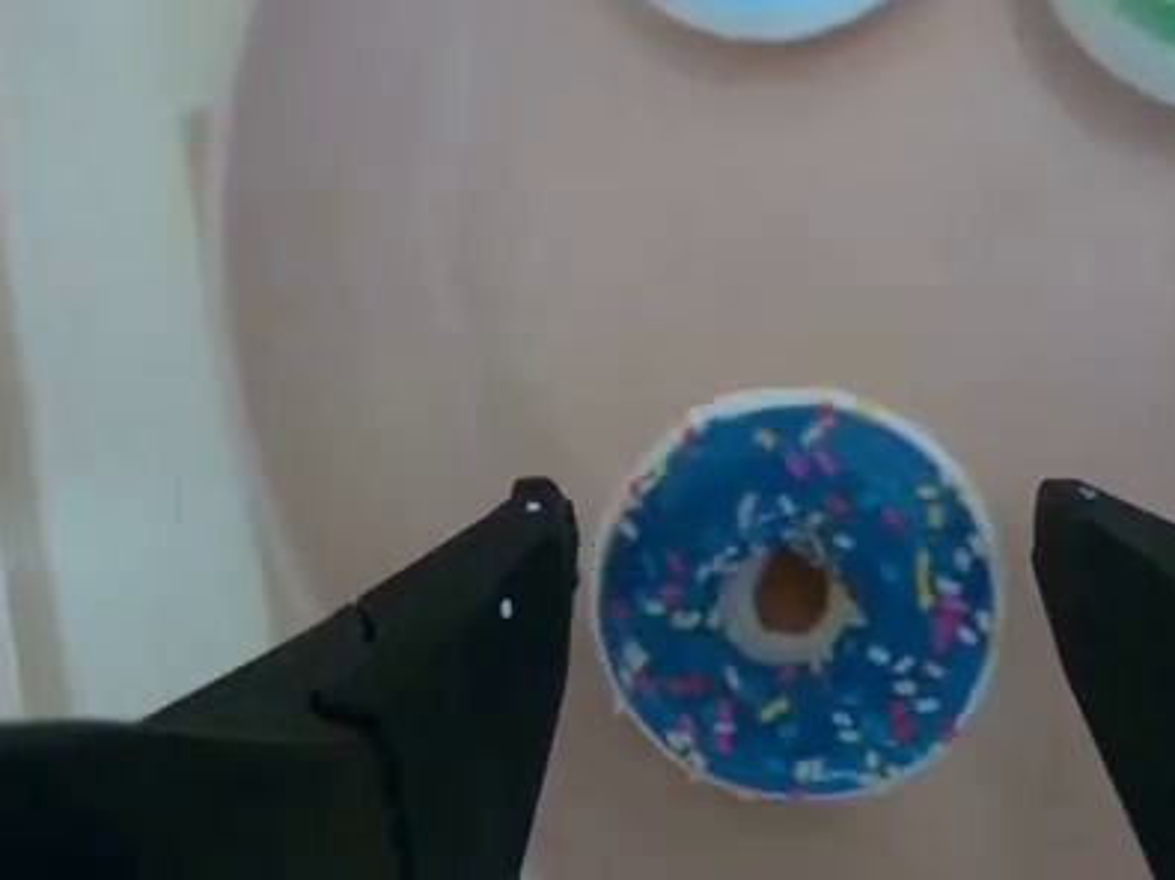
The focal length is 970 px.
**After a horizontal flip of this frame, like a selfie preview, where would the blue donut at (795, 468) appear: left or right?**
left

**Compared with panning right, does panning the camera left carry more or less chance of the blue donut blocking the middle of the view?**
less

